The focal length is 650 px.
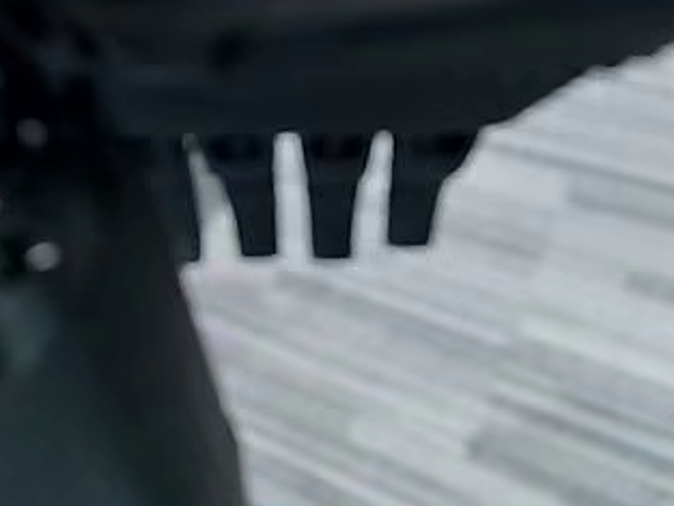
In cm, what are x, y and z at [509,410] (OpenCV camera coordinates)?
(16.2, 14.8, 61.5)

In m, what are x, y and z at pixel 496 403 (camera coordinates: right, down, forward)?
(0.151, 0.143, 0.620)

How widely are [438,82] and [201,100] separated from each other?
0.023 metres

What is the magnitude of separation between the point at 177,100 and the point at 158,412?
0.038 metres

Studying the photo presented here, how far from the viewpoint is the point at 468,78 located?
64 millimetres

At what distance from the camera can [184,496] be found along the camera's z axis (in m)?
0.083

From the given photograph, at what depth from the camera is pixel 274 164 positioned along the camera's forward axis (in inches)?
3.93

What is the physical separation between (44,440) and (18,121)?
33 mm

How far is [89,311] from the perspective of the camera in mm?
69

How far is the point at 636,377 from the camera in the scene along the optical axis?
0.605 metres

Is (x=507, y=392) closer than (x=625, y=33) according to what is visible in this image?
No

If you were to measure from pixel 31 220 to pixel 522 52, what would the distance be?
0.049 m

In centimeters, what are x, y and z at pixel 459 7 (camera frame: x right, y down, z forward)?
(1.0, -2.1, 5.5)

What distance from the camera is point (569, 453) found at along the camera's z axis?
591 millimetres

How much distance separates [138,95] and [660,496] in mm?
624

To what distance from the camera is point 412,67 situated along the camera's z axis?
6.2 centimetres

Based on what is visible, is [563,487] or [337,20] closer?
[337,20]

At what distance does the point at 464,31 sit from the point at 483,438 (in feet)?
1.961

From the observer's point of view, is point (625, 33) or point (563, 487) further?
point (563, 487)

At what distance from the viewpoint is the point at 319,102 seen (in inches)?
2.55

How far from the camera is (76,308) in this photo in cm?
6.7
